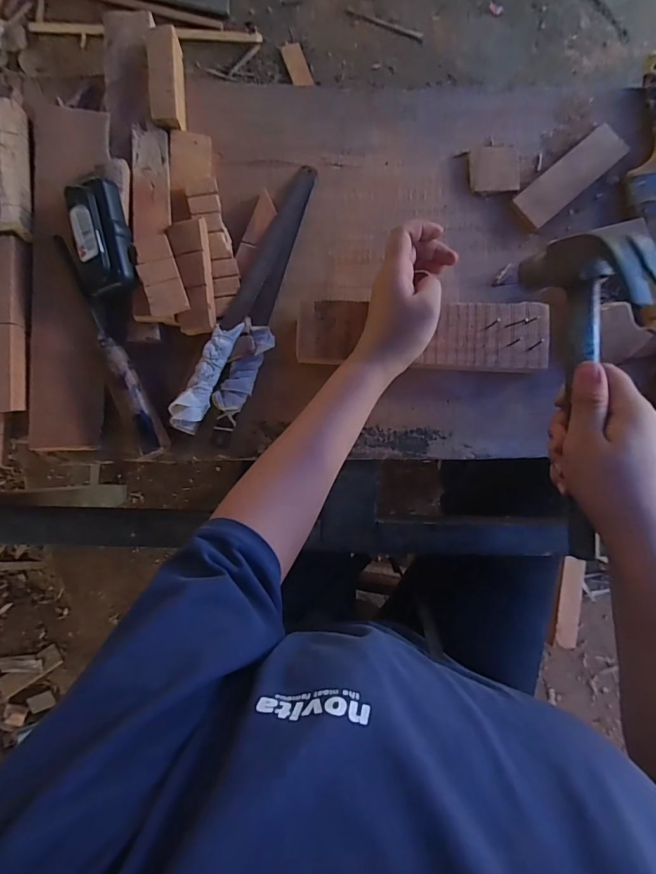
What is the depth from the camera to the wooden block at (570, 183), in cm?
46.2
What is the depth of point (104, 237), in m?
0.382
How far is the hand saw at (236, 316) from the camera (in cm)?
42.8
